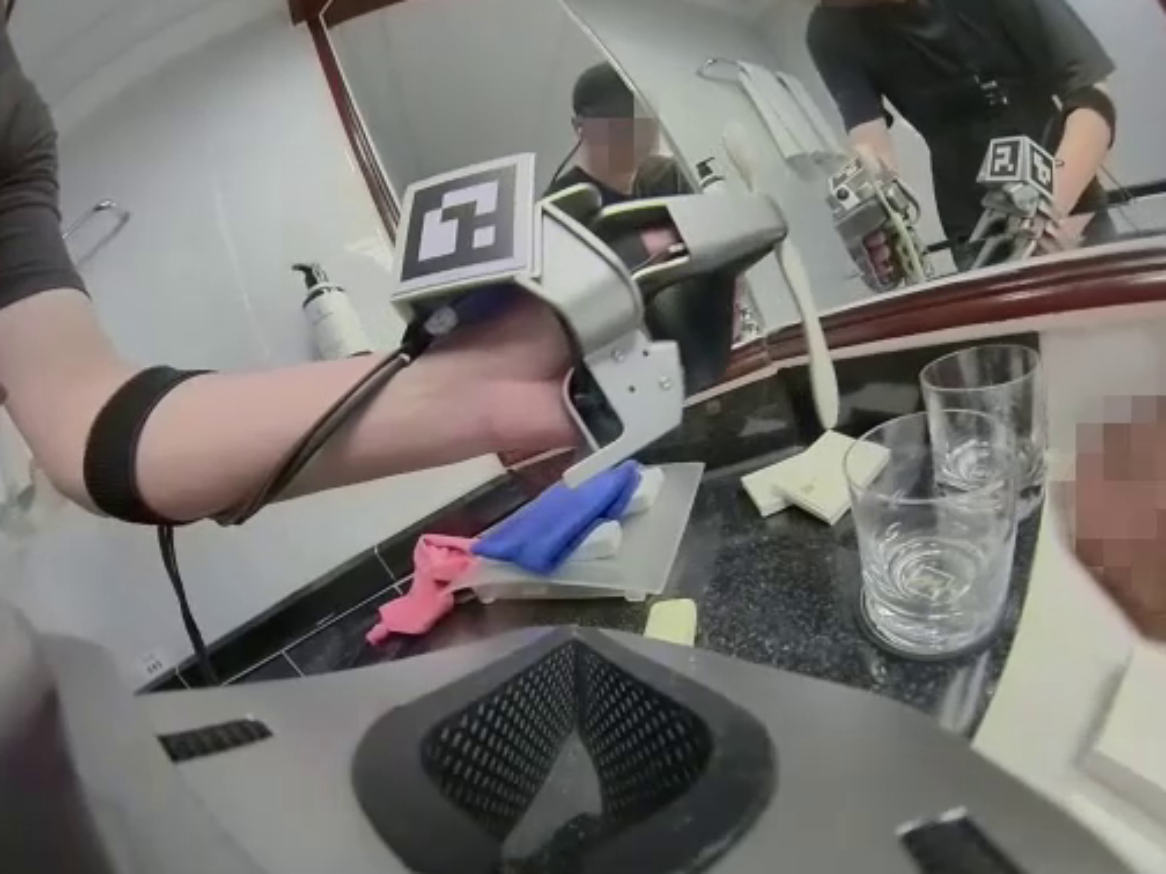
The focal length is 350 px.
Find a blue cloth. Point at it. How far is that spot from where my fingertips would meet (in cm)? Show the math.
Where the fingertips would meet: at (559, 613), depth ≈ 10.7 cm
Blue cloth: at (540, 537), depth ≈ 28.6 cm
Ahead = object depth − fingertip depth = 28.6 − 10.7 = 17.9 cm
Right of the fingertips ≈ -2.7 cm
Down from the fingertips ≈ 2.0 cm
Total distance = √(ahead² + right² + down²) = √(17.9² + (-2.7)² + 2.0²) = 18.2 cm
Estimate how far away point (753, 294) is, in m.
0.319
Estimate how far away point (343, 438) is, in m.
0.134
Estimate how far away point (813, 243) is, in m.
0.823
